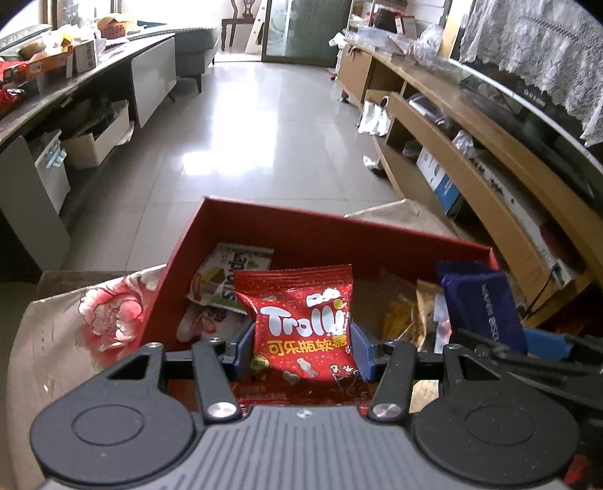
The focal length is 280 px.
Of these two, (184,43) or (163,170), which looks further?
(184,43)

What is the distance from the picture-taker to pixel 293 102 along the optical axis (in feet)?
4.308

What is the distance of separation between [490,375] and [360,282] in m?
0.200

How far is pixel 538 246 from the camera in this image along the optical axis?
314 millimetres

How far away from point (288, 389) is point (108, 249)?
0.674 meters

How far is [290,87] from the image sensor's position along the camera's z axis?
150.1cm

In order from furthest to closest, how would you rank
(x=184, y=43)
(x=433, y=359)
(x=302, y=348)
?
(x=184, y=43)
(x=302, y=348)
(x=433, y=359)

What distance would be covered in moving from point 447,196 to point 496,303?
53.9cm

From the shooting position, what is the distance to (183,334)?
0.196 metres

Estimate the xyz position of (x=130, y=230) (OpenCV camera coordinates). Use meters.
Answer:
(-0.456, -0.082, 0.632)

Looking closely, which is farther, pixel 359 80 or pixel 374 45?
pixel 359 80

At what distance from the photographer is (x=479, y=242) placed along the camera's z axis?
22.41 inches

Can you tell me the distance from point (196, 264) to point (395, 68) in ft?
2.607

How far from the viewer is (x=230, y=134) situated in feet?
3.303

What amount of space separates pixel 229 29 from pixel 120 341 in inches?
131.61

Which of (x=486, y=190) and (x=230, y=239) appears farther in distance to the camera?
(x=486, y=190)

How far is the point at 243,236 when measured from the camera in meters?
0.250

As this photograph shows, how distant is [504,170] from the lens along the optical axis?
421 millimetres

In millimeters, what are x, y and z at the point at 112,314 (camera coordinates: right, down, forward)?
(-178, 49, 214)

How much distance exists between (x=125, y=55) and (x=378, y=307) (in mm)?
932

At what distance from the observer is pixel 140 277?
242 mm

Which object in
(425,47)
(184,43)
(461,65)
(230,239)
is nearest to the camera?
(230,239)

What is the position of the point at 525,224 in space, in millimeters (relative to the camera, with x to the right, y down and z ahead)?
(354, -60, 342)
